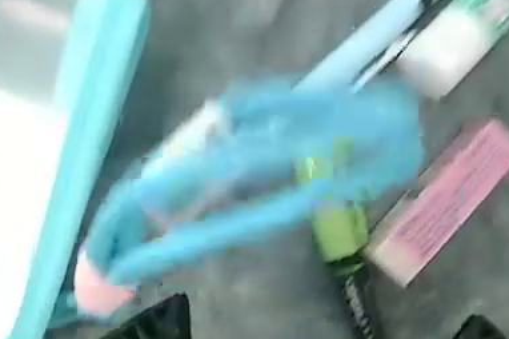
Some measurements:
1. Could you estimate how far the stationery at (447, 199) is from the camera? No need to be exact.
The stationery at (447, 199) sits about 0.19 m away.
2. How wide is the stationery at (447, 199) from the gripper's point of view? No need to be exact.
roughly 0.02 m
